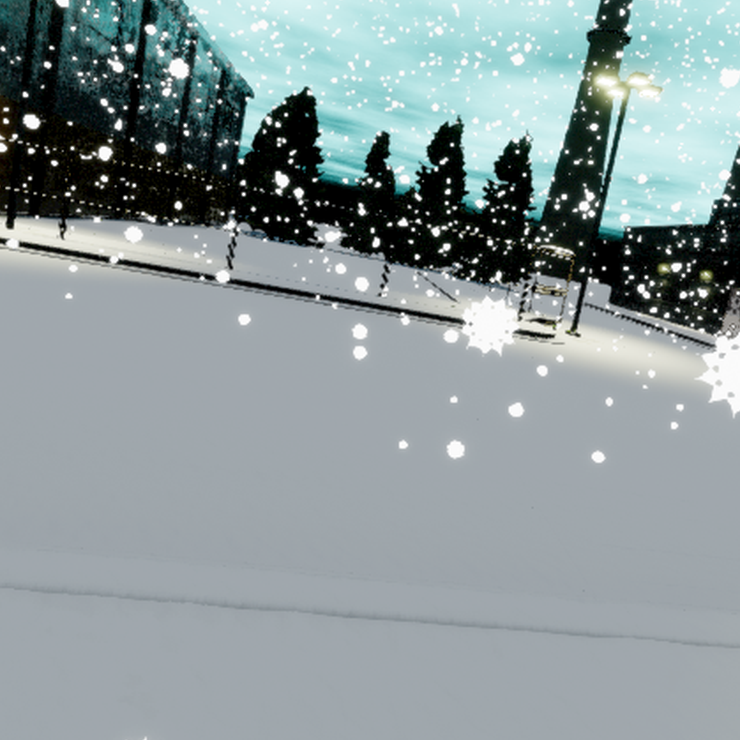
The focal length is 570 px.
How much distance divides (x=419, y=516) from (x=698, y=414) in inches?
373

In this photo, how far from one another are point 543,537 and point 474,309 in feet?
14.8

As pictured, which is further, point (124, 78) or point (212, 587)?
point (124, 78)

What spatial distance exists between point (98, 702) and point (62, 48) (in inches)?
1319

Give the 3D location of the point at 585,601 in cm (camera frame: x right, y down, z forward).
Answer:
(159, 166, 412)

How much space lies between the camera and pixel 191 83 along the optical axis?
1839 inches

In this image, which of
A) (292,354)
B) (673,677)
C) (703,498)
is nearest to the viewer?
(673,677)

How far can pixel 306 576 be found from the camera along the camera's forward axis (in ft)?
13.1

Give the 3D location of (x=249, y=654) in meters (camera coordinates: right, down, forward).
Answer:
(-0.60, 1.49, 3.34)

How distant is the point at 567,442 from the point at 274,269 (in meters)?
19.3

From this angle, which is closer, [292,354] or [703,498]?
[703,498]

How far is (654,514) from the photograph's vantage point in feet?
21.2

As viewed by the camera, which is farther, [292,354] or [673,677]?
[292,354]

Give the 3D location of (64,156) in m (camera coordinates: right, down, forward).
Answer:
(-16.10, -11.66, 31.80)

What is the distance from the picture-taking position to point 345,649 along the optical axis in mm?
3445

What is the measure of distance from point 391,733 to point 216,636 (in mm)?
1094

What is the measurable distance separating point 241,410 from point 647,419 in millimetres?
7834

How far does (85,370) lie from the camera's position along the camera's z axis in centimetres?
840

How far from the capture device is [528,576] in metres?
4.89

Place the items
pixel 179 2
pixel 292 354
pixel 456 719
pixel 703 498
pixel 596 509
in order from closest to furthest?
1. pixel 456 719
2. pixel 596 509
3. pixel 703 498
4. pixel 292 354
5. pixel 179 2

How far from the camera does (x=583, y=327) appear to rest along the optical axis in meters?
26.5

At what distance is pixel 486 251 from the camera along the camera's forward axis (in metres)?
44.2

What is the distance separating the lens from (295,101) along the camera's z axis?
2137 inches
